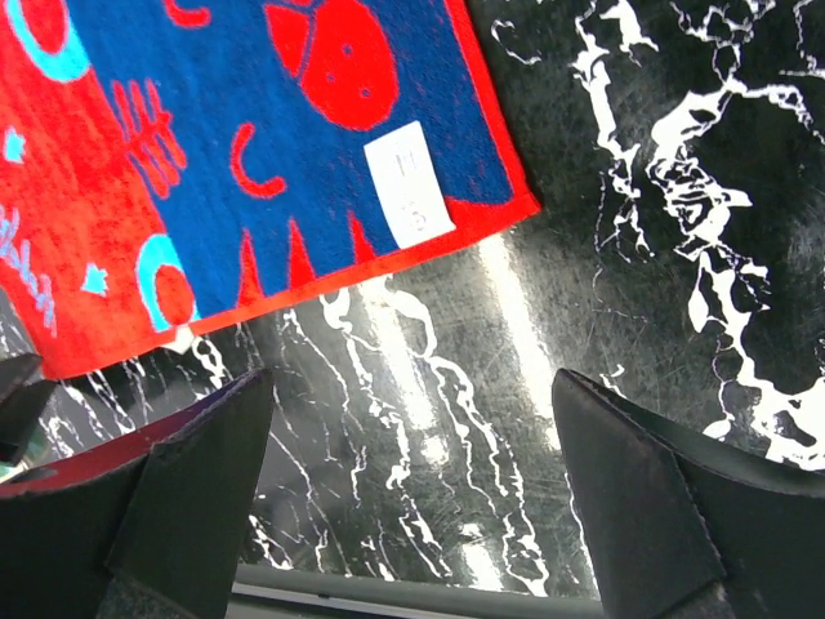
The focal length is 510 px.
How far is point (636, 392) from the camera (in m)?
0.211
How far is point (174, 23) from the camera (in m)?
0.267
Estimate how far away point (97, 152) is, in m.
0.333
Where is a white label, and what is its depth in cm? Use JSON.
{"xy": [400, 161], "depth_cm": 22.7}
